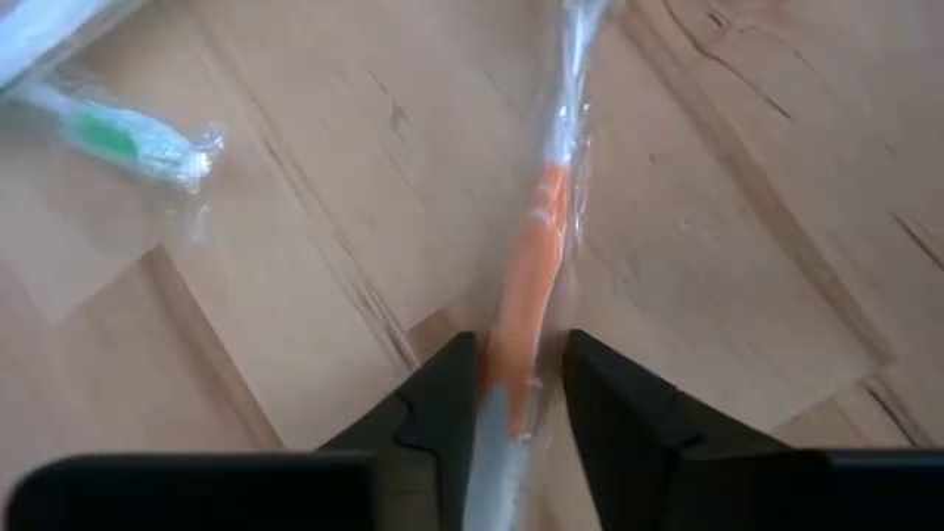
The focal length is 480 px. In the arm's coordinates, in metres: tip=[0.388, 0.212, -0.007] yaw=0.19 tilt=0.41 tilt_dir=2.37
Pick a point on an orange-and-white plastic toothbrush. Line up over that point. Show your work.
Orange-and-white plastic toothbrush: at (509, 378)
Where the gripper would land: (527, 345)
Error right in the image ≈ -0.002 m
Error up in the image ≈ -0.005 m
Image right, in the arm's axes = (cos(yaw), sin(yaw)) = (cos(0.19), sin(0.19)) = (0.982, 0.189)
Image up, in the arm's axes = (-sin(yaw), cos(yaw)) = (-0.189, 0.982)
Move = error right × image right + error up × image up = -0.002 × (0.982, 0.189) + (-0.005) × (-0.189, 0.982) = (-0.001, -0.005) m
Goal = tip + move = (0.388, 0.212) + (-0.001, -0.005) = (0.387, 0.207) m
Length of the move = √((-0.001)² + (-0.005)²) = 0.005 m
Lined up to begin with (within 0.02 m)? 0.005 < 0.02, so yes
